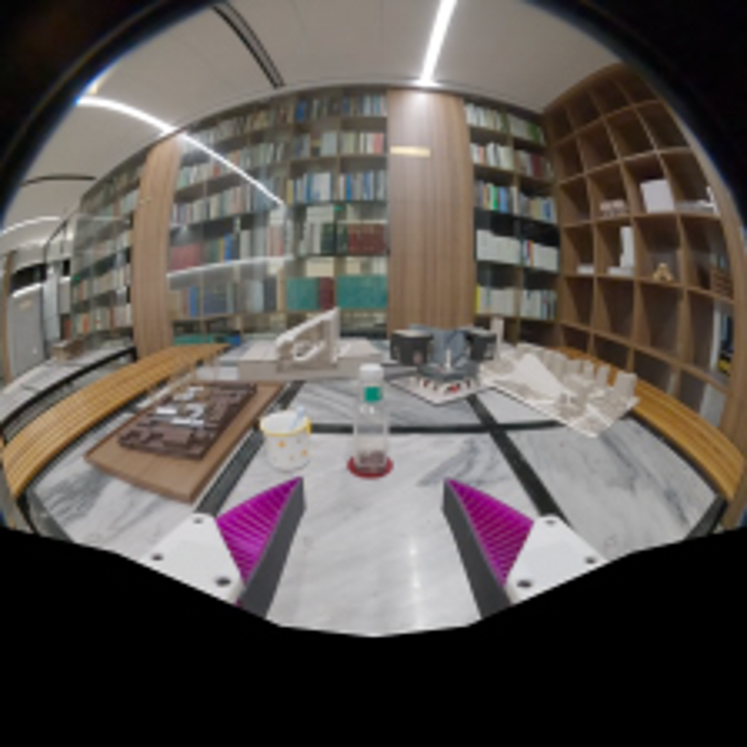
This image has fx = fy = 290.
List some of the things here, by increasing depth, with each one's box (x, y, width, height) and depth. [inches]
- clear plastic bottle: [353, 363, 37, 114]; 19.5 in
- white mug: [260, 410, 50, 60]; 20.5 in
- brown architectural model: [117, 384, 140, 76]; 23.5 in
- white architectural model: [480, 343, 157, 94]; 29.3 in
- white architectural model: [390, 350, 94, 54]; 36.9 in
- white architectural model: [237, 307, 147, 73]; 42.4 in
- wooden bookshelf: [464, 97, 120, 246]; 83.5 in
- wooden bookshelf: [167, 87, 223, 250]; 88.6 in
- book: [317, 277, 16, 33]; 95.0 in

